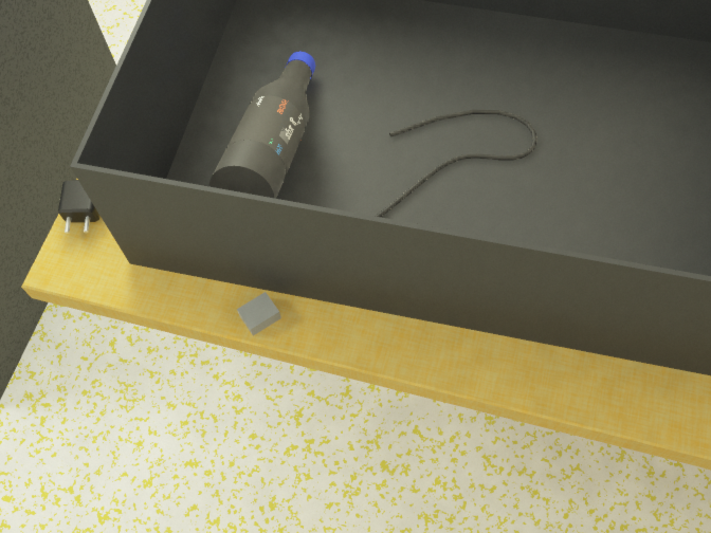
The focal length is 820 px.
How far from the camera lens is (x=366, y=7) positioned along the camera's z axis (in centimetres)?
95.3

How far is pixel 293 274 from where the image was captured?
2.458 ft

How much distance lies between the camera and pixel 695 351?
2.306ft

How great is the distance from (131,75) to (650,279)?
471mm

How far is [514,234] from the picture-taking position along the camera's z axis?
810 millimetres

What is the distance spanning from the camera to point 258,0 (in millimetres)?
965

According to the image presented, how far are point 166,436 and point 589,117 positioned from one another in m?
0.88

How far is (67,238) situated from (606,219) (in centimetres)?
53.9

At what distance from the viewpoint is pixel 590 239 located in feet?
2.64

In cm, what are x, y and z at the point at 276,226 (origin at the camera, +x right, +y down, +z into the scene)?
(-6.4, -3.2, 67.4)

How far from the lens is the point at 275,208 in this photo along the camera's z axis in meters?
0.65

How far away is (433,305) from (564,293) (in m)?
0.13

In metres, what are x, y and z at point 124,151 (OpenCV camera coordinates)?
(-0.208, -0.103, 0.746)

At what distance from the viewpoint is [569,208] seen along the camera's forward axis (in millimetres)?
821

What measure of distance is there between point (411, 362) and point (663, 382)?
22.8 cm

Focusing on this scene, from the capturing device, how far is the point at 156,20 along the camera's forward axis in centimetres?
76.1

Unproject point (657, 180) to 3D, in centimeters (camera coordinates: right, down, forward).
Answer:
(30.7, -8.8, 83.2)

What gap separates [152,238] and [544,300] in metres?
0.35
